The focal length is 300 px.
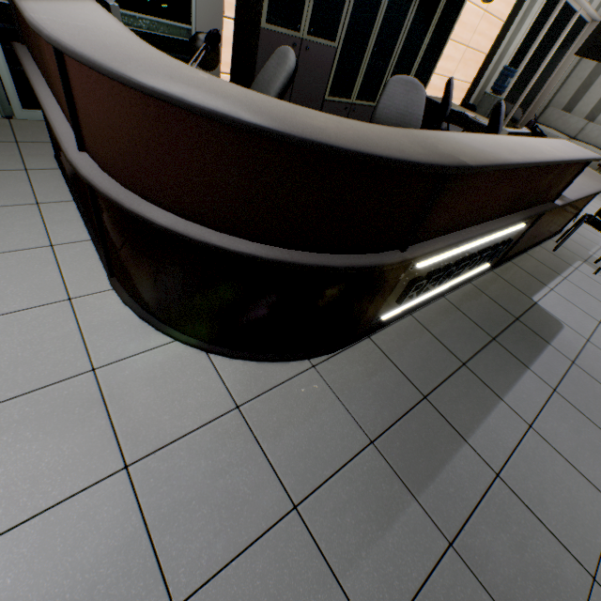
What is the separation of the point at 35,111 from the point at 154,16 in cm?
147

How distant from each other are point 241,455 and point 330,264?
3.06 feet

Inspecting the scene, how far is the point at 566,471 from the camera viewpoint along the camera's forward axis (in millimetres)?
1715

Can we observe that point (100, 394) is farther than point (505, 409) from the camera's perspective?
No

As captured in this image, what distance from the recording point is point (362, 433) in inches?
61.5

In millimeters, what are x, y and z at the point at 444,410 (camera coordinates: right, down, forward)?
(859, 658, 1791)

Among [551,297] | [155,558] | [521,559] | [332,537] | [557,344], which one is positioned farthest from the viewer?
[551,297]

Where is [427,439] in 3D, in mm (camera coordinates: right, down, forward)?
(692, 754, 1635)

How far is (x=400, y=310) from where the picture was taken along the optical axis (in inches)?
81.9

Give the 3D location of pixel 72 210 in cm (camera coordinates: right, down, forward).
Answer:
(-164, -65, 217)

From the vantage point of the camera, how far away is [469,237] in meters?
1.70

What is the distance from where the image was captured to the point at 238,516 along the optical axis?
119 cm

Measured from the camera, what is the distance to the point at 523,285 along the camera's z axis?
10.3ft

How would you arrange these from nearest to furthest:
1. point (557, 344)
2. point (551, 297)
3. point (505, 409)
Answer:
point (505, 409), point (557, 344), point (551, 297)

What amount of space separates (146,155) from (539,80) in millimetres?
11873

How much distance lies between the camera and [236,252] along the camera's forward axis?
1.09 m

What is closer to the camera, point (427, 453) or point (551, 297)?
point (427, 453)

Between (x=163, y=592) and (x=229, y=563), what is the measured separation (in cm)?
22

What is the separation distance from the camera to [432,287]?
7.39ft

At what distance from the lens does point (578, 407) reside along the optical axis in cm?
210

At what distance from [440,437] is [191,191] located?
5.70ft

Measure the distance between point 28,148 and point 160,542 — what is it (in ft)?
10.4

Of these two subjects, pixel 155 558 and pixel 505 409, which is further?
pixel 505 409
